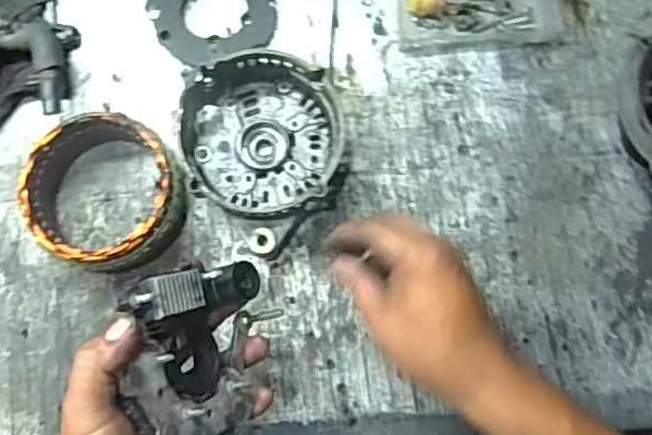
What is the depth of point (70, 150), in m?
0.541
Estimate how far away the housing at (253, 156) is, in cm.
57.9
